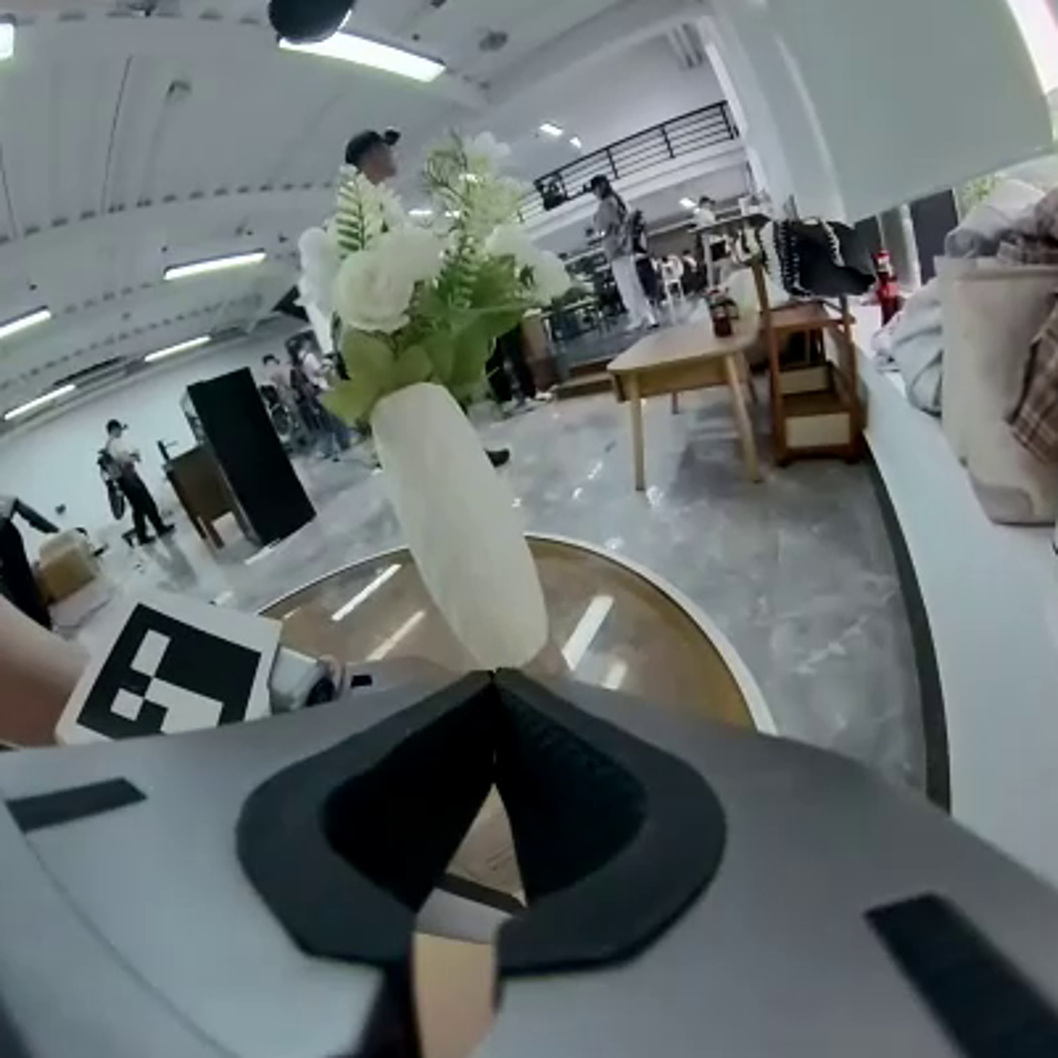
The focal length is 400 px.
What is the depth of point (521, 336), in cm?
332.3
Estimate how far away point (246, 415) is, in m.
2.211
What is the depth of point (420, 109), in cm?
283.4
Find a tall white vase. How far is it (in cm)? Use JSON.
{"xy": [457, 515], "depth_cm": 23.2}
